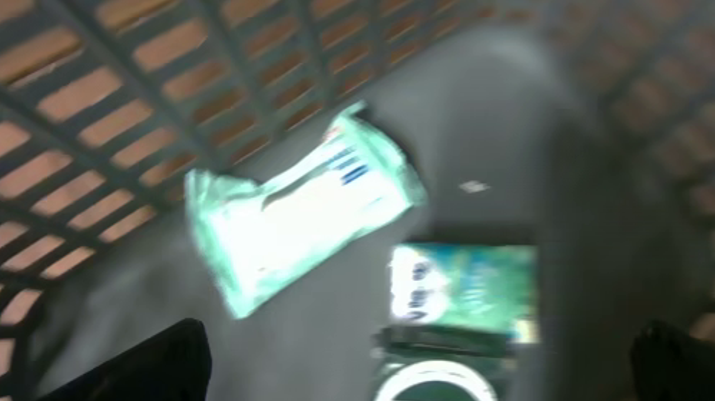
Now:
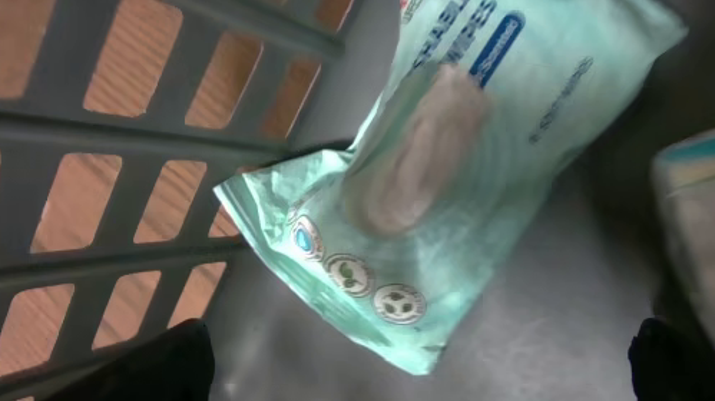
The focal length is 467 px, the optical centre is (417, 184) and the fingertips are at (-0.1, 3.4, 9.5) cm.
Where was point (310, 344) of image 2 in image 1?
[177, 282]
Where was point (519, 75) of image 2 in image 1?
[358, 188]
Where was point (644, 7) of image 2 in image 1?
[415, 184]
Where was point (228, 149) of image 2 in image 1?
[208, 158]
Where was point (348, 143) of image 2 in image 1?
[261, 182]
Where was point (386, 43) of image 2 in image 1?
[302, 144]
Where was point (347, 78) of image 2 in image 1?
[276, 151]
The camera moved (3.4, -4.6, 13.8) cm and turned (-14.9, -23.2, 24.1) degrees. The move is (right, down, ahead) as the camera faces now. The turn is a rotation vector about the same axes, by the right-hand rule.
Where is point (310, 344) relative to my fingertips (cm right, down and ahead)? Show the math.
In image 1: (177, 282)
Lens distortion: small
With the camera's turn undone = (177, 282) rotated by (14.9, 23.2, -24.1) degrees = (412, 199)
Shift in y = 199 - 344 = -145 px
Pixels from centre = 199 - 184 = 15 px
Depth = (focal length · move down - pixels from centre · move ahead) / shift = (467 · (-4.6) - 15 · 13.8) / (-145) = (-2148.2 - 207) / (-145) = -2355.2 / (-145) = 16.2 cm
Right of the camera = (x - centre x) · depth / focal length = (310 - 417) · 16.2 / 467 = -3.7 cm
Down from the camera = (y - centre y) · depth / focal length = (344 - 184) · 16.2 / 467 = 5.6 cm
Offset = (right, down, depth) - fingertips = (-3.7, 5.6, 16.2) - (-0.1, 3.4, 9.5) = (-3.6, 2.2, 6.7) cm
Between the fingers? no
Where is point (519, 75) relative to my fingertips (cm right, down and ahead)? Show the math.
In image 1: (358, 188)
Lens distortion: small
With the camera's turn undone = (358, 188) rotated by (14.9, 23.2, -24.1) degrees = (527, 48)
Shift in y = 48 - 75 = -27 px
Pixels from centre = 48 - 184 = -136 px
Depth = (focal length · move down - pixels from centre · move ahead) / shift = (467 · (-4.6) - (-136) · 13.8) / (-27) = (-2148.2 - (-1876.8)) / (-27) = -271.4 / (-27) = 10.1 cm
Right of the camera = (x - centre x) · depth / focal length = (519 - 417) · 10.1 / 467 = 2.2 cm
Down from the camera = (y - centre y) · depth / focal length = (75 - 184) · 10.1 / 467 = -2.4 cm
Offset = (right, down, depth) - fingertips = (2.2, -2.4, 10.1) - (-0.1, 3.4, 9.5) = (2.3, -5.8, 0.6) cm
Between the fingers? no
